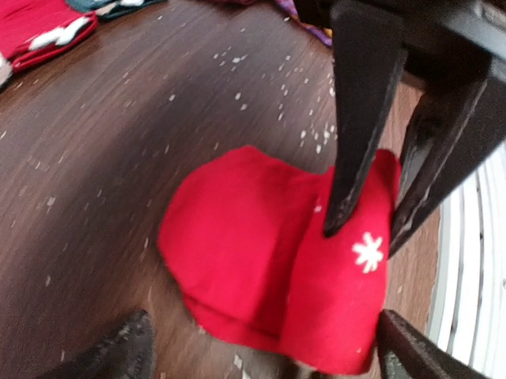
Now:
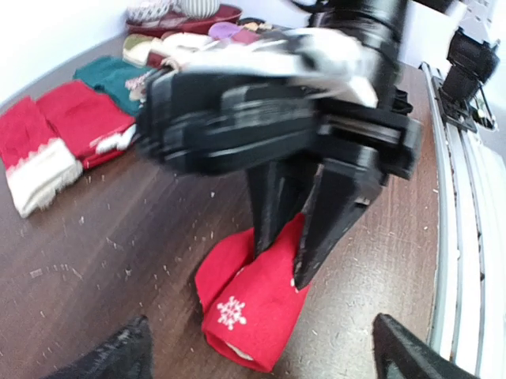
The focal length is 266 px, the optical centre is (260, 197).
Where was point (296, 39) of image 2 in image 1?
moved
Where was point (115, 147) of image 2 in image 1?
[54, 43]
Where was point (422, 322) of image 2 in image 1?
[426, 283]
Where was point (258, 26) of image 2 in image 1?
out of view
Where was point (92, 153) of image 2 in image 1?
[26, 52]
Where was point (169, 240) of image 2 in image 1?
[110, 157]
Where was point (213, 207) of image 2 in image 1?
[173, 114]
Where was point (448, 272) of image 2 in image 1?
[451, 228]
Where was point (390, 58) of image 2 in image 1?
moved
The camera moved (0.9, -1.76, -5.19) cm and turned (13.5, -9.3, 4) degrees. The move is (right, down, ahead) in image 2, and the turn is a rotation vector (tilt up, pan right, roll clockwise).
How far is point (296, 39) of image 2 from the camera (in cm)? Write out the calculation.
In image 1: it moved, so can't triangulate
Depth ≈ 6.6 cm
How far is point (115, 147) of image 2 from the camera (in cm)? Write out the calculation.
In image 1: (54, 43)
Lens distortion: too large to triangulate
Depth ≈ 22.7 cm
